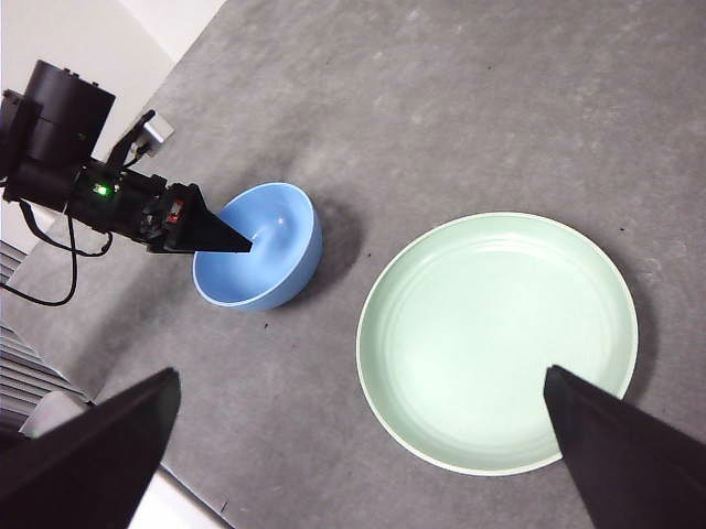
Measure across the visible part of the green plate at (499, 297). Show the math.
Actual size ≈ 19.6 cm
Edge pixels: (396, 439), (593, 242)
Size in the image = √((593 - 396)² + (439 - 242)²) = 279 px
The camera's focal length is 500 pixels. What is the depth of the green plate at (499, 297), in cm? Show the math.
Distance = focal length · actual size / size in the image = 500 · 19.6 / 279 = 35.1 cm
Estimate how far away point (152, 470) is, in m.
0.110
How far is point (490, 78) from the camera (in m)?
0.507
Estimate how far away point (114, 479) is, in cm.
9.6
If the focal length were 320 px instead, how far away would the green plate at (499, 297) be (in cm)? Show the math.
Distance = focal length · actual size / size in the image = 320 · 19.6 / 279 = 22.5 cm
